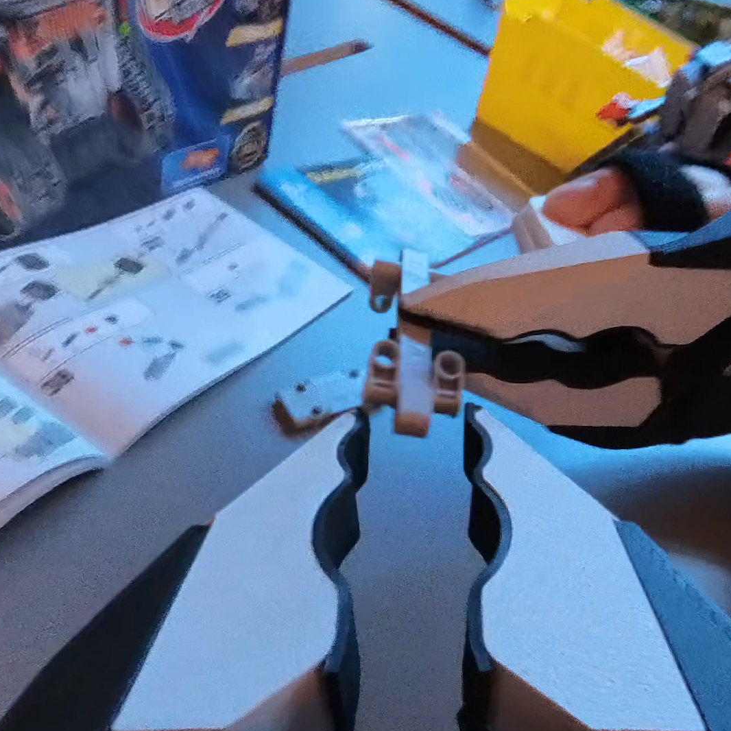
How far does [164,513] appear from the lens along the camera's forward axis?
231mm

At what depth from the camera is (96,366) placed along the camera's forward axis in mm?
267

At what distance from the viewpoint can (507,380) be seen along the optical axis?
15.9 cm

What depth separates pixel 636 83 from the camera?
0.512m

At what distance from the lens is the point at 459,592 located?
0.233 meters

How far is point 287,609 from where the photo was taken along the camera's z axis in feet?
0.246

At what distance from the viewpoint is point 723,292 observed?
0.154 m

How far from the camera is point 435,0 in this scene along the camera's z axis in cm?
89.9

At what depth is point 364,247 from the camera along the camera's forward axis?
0.397m
